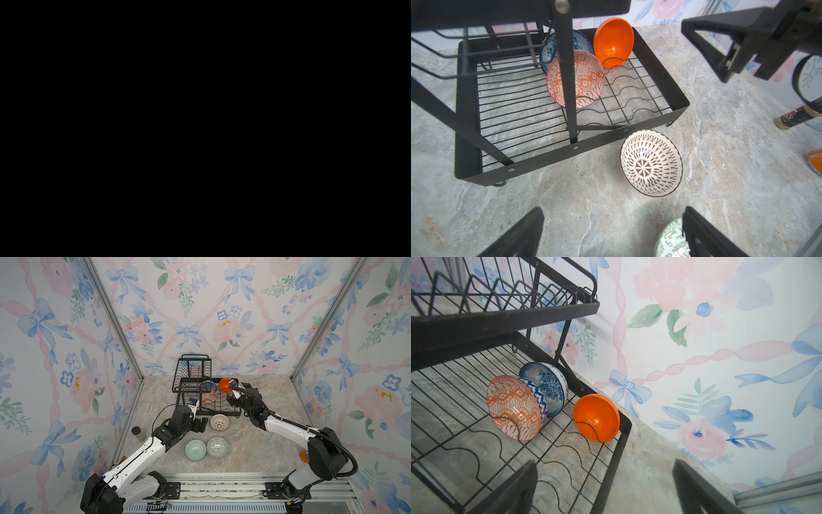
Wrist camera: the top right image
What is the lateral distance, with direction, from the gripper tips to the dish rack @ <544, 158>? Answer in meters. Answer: For the fingers to line up with the dish rack @ <544, 158>, the hand should shift 0.106 m left.
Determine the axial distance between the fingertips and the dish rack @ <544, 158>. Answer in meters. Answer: The fingertips would draw even with the dish rack @ <544, 158> after a forward move of 0.125 m.
